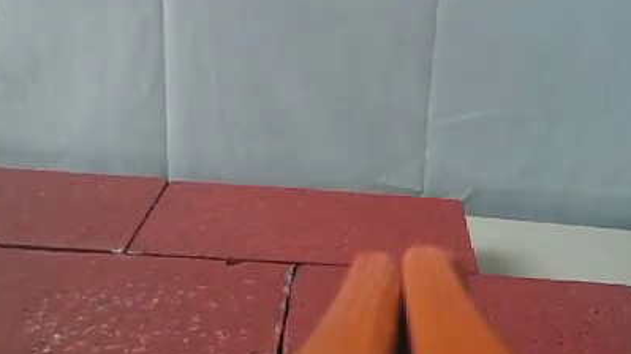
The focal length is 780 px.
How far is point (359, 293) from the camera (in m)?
0.099
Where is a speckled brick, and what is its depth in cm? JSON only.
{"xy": [198, 220], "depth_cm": 56.8}
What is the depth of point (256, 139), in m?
0.741
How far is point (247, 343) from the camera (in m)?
0.439
